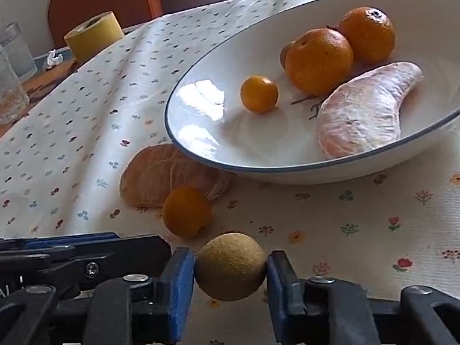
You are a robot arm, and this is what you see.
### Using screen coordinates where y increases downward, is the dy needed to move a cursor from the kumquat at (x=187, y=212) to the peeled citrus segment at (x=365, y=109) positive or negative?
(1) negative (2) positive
(1)

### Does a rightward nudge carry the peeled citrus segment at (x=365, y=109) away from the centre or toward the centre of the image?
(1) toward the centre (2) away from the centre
(2)

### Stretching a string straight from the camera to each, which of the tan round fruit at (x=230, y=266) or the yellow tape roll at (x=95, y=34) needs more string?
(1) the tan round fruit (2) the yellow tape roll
(2)

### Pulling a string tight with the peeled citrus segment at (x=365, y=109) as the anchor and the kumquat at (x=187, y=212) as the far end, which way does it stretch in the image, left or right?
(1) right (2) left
(2)

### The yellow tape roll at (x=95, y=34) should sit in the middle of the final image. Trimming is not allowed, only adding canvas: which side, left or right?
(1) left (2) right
(1)

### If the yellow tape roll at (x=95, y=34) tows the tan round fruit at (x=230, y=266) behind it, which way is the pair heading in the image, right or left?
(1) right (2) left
(2)

